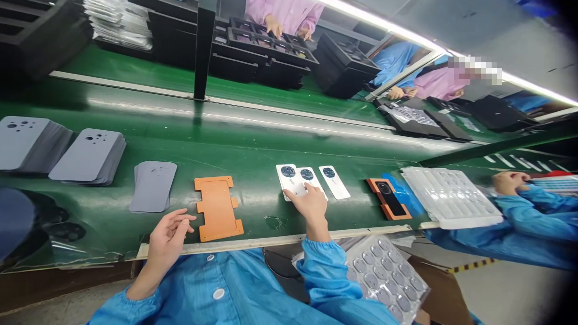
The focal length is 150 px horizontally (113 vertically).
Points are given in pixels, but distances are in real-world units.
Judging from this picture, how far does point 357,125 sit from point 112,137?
1.206m

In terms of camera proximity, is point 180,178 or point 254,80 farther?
point 254,80

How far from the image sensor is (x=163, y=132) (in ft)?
1.239

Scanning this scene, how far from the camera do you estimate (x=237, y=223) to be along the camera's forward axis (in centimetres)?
35.1

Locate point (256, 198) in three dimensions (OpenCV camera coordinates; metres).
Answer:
(-0.097, 0.144, 0.440)

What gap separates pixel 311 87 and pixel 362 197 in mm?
848

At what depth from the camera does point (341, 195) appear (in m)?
0.652

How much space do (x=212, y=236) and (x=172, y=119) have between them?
49.8 cm

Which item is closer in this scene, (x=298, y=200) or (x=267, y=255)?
(x=298, y=200)

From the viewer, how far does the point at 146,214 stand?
0.250 metres

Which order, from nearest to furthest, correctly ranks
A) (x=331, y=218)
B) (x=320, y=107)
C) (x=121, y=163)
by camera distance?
(x=121, y=163) < (x=331, y=218) < (x=320, y=107)

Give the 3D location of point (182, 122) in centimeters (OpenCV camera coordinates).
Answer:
(-36.2, -19.2, 42.6)

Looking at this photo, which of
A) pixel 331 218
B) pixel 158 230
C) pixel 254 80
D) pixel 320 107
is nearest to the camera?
pixel 158 230

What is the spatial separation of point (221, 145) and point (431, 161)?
1366mm

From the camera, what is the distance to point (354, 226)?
622 millimetres

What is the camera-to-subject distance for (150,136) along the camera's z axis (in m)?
0.351

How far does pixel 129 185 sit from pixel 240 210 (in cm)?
30.6

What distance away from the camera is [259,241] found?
38.5 cm

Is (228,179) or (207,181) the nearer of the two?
(207,181)

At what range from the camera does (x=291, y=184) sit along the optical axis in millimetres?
539

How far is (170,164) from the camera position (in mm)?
325

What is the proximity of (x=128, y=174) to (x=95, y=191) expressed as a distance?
0.081 metres

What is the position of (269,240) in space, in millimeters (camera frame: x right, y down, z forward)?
(-53, 280, 403)
